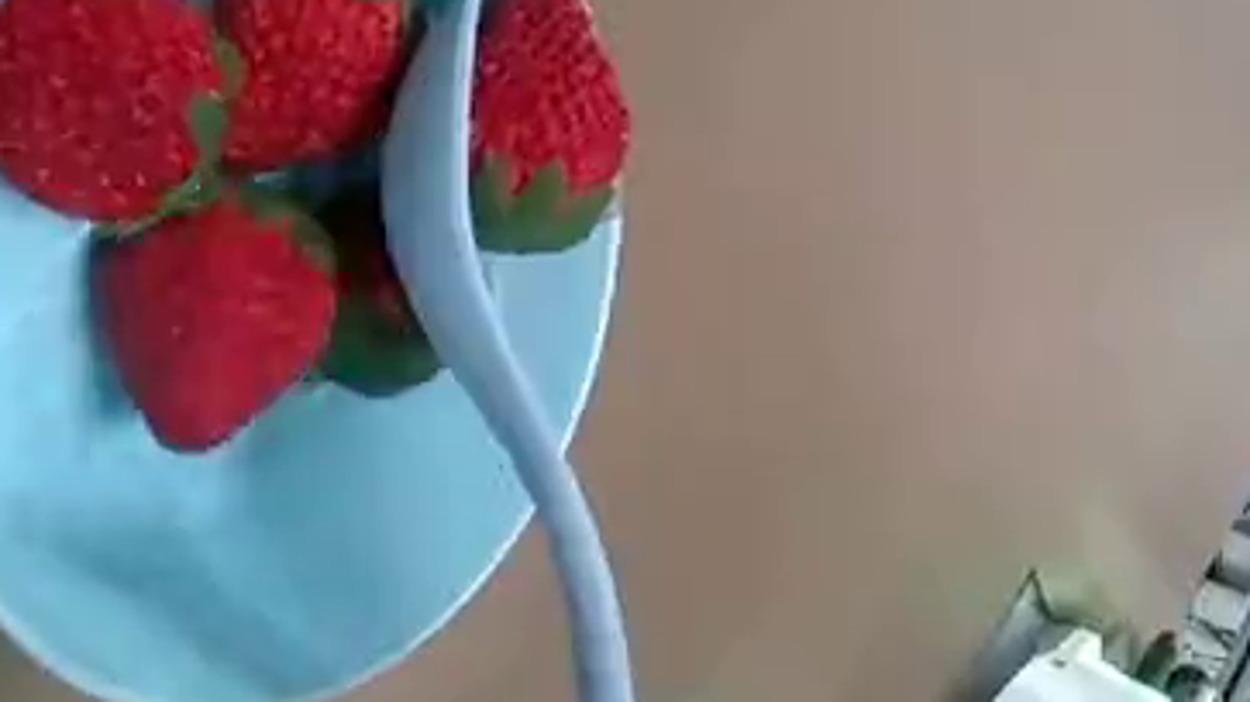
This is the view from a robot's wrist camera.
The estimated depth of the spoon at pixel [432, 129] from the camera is 17.8 centimetres.
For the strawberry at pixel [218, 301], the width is 3.2 centimetres.
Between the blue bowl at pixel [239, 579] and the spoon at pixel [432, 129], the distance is 7.7 centimetres.
